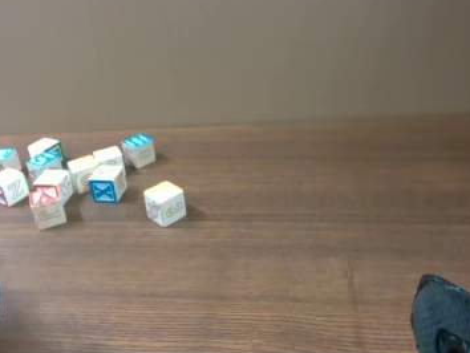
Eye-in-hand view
* **depth of the pale cube near [81, 166]:** 0.486 m
* **L/R offset from the gripper to the pale cube near [81, 166]:** Left: 0.143 m
* **sensor-to-bird cube near [108, 182] distance:** 0.458 m
* **hand lateral shift for the bird cube near [108, 182]:** Left: 0.106 m
